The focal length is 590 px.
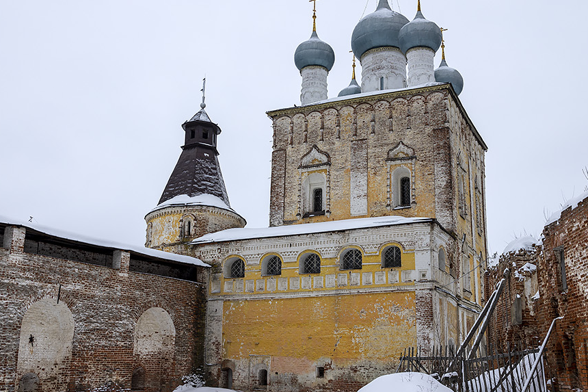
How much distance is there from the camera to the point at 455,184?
20722 mm

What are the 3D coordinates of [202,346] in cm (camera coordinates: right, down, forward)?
(-283, 469, 1843)

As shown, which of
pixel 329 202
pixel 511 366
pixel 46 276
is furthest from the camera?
pixel 329 202

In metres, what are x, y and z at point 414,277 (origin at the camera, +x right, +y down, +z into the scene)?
(3.45, 2.31, 16.53)

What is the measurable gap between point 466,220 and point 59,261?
45.7ft

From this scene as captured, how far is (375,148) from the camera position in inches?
848

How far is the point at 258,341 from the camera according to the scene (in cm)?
1791

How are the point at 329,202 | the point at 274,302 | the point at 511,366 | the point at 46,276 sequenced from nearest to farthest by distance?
the point at 511,366, the point at 46,276, the point at 274,302, the point at 329,202

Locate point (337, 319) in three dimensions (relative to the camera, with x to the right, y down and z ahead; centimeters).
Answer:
(128, 359, 1703)

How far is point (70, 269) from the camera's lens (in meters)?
14.6

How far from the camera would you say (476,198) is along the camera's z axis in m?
23.5

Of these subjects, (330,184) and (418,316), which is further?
(330,184)

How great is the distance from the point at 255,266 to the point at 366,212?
15.5ft

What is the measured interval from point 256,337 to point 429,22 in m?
14.2

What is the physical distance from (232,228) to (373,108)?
691 centimetres

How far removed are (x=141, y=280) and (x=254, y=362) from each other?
4.24m

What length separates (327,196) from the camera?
71.6ft

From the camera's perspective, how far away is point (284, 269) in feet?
59.8

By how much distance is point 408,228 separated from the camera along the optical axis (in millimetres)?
17028

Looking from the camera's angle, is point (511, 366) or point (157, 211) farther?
point (157, 211)

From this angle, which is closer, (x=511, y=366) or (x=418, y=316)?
(x=511, y=366)

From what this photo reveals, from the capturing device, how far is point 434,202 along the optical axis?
65.8 ft

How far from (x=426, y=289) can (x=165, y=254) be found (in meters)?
7.74
